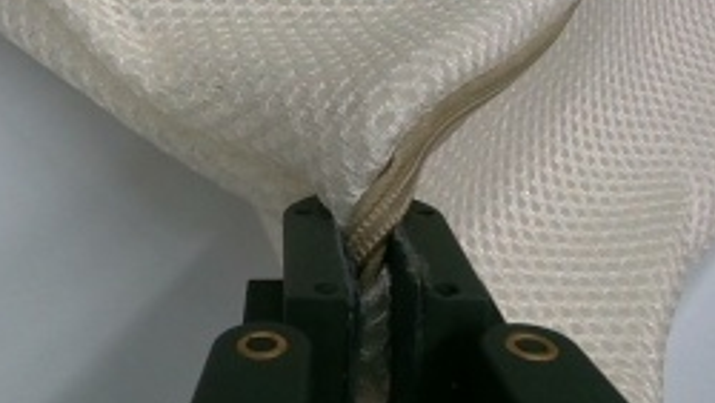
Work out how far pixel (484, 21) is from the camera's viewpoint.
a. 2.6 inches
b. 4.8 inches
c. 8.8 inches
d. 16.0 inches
b
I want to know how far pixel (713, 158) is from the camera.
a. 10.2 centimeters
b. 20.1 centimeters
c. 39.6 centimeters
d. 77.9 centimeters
b
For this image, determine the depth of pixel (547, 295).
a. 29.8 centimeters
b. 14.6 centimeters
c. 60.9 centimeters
b
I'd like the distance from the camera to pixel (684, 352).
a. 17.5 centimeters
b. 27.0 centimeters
a
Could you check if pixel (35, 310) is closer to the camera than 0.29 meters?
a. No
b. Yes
b
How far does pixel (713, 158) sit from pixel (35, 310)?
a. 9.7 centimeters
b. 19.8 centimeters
b
